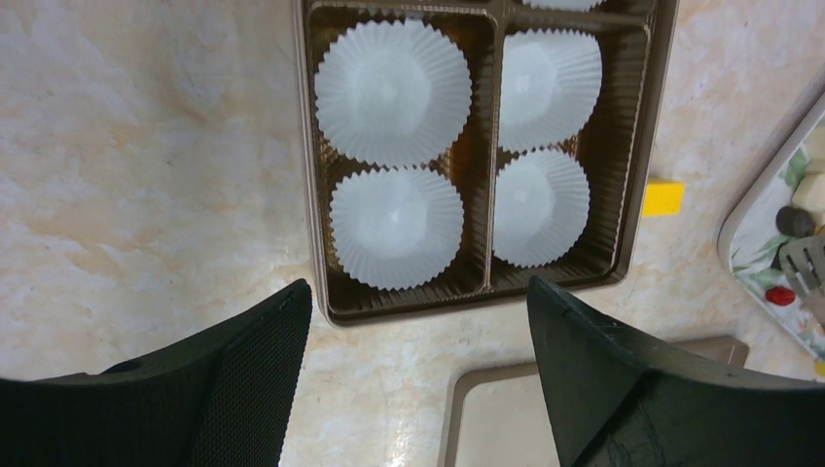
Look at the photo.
Input: Let me know if the brown box at (x=628, y=24) or the leaf-print tray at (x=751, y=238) is nearer to the fingertips.
Output: The brown box.
